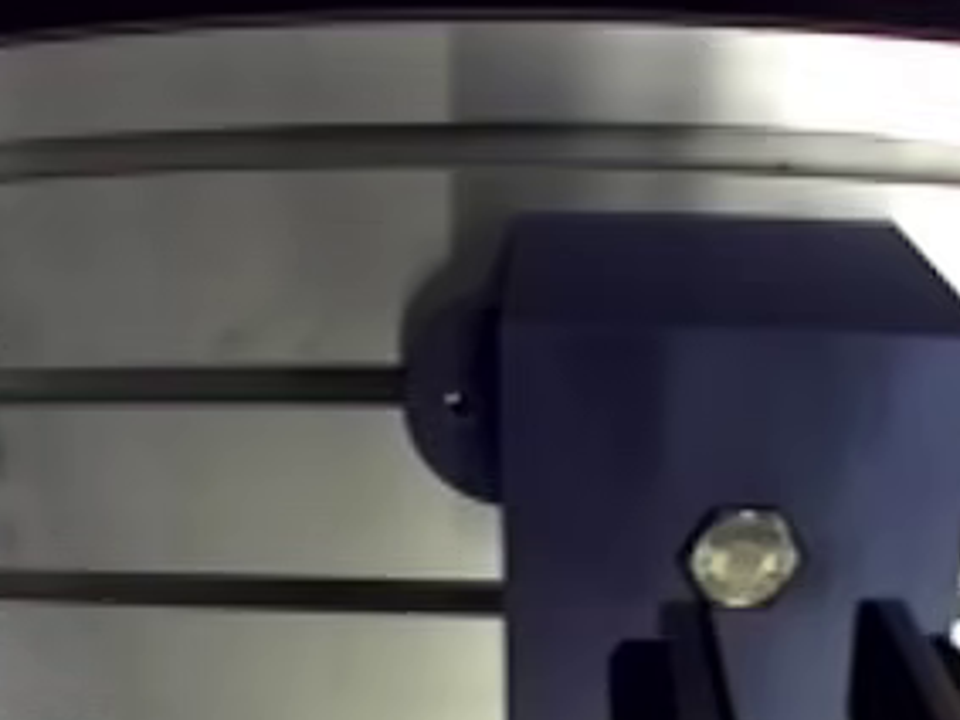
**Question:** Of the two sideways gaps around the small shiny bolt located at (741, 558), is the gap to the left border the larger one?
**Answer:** yes

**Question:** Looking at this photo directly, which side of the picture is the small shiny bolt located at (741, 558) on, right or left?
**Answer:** right

